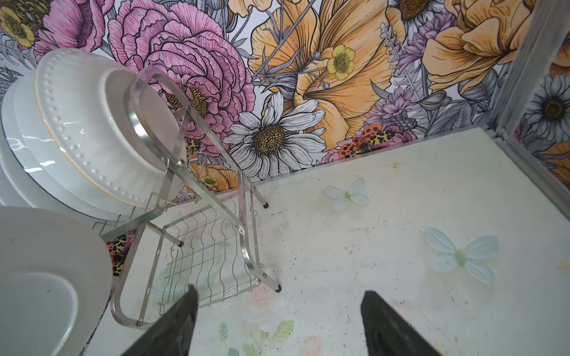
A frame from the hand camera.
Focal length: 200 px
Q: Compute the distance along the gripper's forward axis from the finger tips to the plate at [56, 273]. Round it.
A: About 6 centimeters.
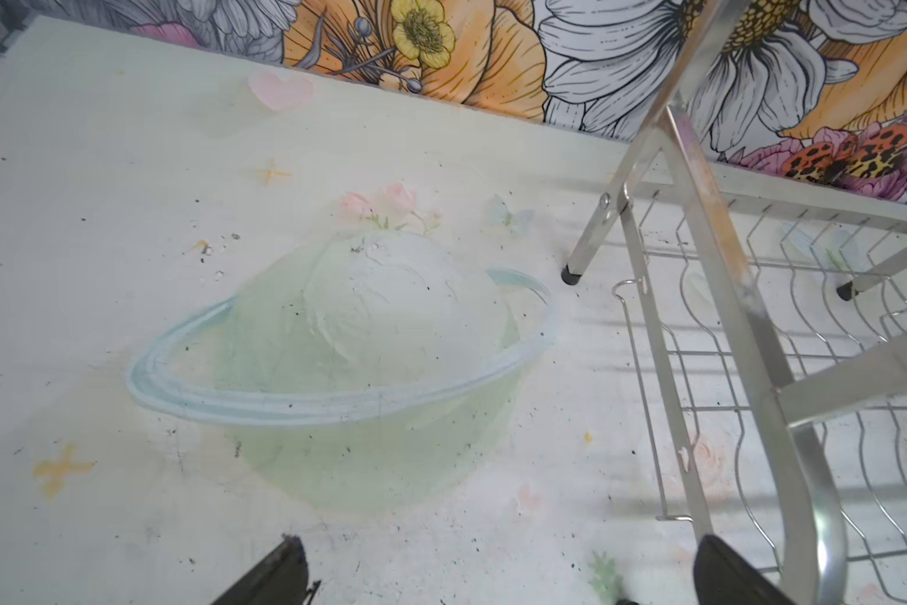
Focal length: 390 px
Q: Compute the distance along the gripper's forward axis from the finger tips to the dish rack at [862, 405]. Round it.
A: About 3 centimeters.
